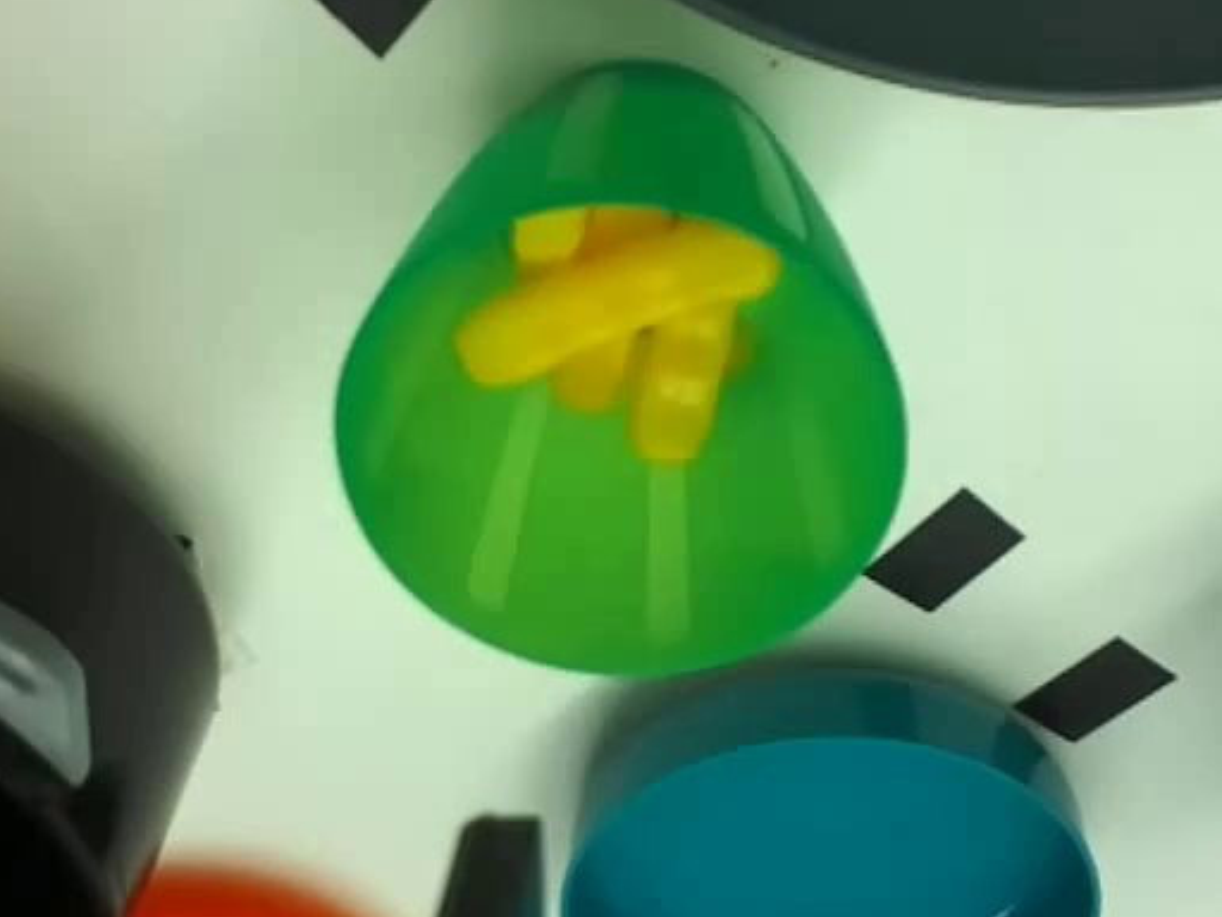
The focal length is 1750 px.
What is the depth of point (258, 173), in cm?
29.9
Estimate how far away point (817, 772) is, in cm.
38.3
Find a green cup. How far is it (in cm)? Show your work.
Location: (614, 562)
Edges: (438, 207), (831, 601)
Span in pixels = √((831 - 438)² + (601 - 207)²) = 556 px
Actual span ≈ 8.0 cm
Distance = focal length · actual span / span in pixels = 1750 · 8.0 / 556 = 25.2 cm
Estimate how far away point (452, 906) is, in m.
0.139
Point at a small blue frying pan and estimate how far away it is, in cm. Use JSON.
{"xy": [836, 868], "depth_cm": 40.2}
